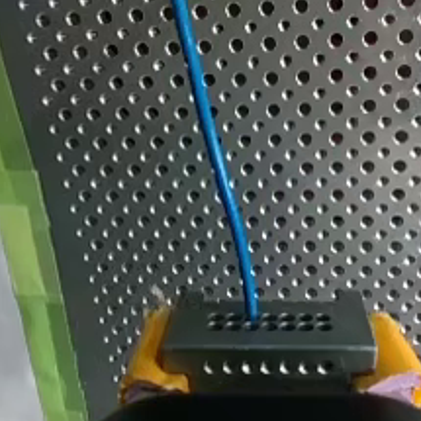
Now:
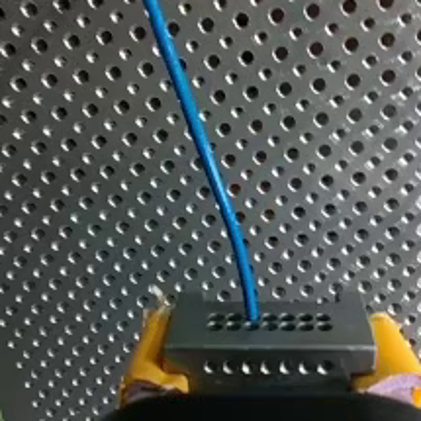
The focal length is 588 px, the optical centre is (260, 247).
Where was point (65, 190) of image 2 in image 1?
[169, 156]
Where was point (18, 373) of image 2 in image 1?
[99, 327]
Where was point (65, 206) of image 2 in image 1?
[167, 171]
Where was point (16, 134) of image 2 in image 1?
[130, 97]
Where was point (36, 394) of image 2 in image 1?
[114, 349]
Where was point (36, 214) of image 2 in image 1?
[138, 176]
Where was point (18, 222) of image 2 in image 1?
[119, 183]
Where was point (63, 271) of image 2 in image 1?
[156, 233]
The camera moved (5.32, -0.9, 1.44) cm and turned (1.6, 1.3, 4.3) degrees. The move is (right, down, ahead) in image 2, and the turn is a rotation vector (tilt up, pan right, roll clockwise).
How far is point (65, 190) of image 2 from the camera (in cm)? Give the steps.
Match in image 1: (169, 156)
Lens distortion: small
With the camera's turn undone = (169, 156) rotated by (-1.6, -1.3, -4.3) degrees = (150, 180)
Shift in x = 150 − 65 = 85 px
Pixels from centre = 150 − 260 = -110 px
Depth = (focal length × move right − pixels from centre × move ahead) ÷ shift = (588 × 5.32 − (-110) × 1.44) ÷ 85 = (3128.16 − (-158.4)) ÷ 85 = 3286.56 ÷ 85 = 38.7 cm
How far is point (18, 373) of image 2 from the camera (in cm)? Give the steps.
Match in image 1: (99, 327)
Lens distortion: small
With the camera's turn undone = (99, 327) rotated by (-1.6, -1.3, -4.3) degrees = (91, 357)
Shift in x = 91 − 18 = 73 px
Pixels from centre = 91 − 260 = -169 px
Depth = (focal length × move right − pixels from centre × move ahead) ÷ shift = (588 × 5.32 − (-169) × 1.44) ÷ 73 = (3128.16 − (-243.36)) ÷ 73 = 3371.52 ÷ 73 = 46.2 cm
